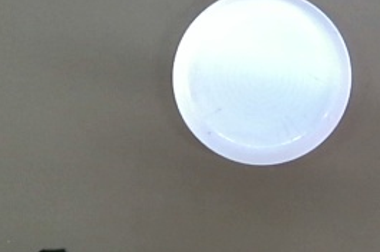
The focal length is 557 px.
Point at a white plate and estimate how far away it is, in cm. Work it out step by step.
Pixel: (261, 79)
Edge pixels: (172, 77), (352, 77)
Span in the image = 352 - 172 = 180 px
Real span ≈ 18.7 cm
Depth = focal length · real span / span in the image = 557 · 18.7 / 180 = 57.9 cm
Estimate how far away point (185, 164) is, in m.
0.602
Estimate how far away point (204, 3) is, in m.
0.579
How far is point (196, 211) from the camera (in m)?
0.610
